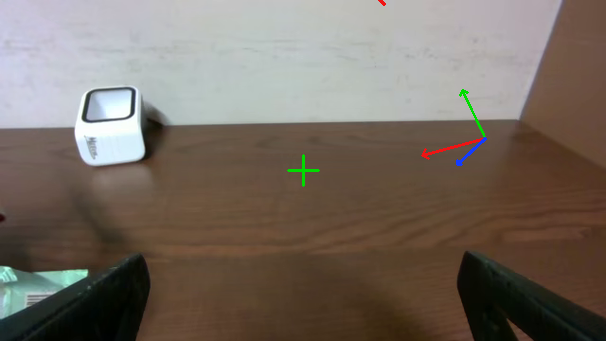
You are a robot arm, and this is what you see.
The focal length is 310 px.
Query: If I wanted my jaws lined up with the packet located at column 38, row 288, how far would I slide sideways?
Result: Around 21.7 centimetres to the left.
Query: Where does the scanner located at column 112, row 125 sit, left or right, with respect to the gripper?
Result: left
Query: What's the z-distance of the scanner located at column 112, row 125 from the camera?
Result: It's 43.5 centimetres away.
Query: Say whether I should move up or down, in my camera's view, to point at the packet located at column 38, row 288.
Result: Move the hand down.
